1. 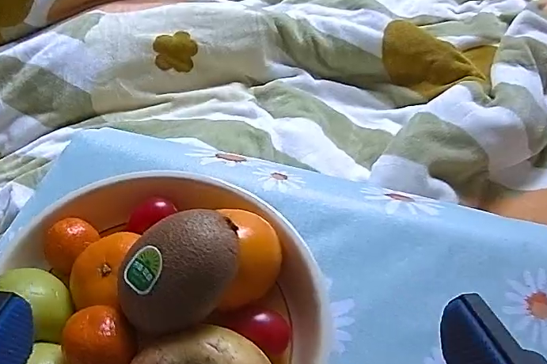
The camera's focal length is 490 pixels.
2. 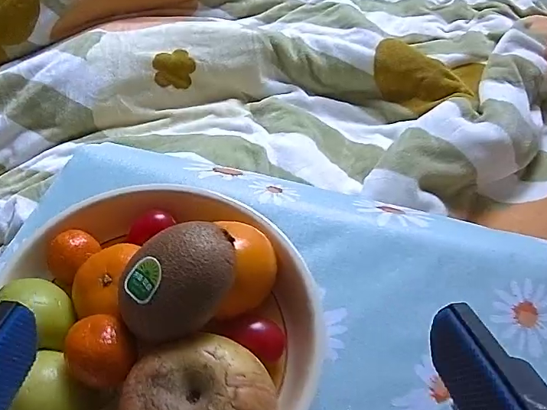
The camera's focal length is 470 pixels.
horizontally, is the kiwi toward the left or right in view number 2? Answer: left
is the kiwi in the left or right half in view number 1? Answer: left
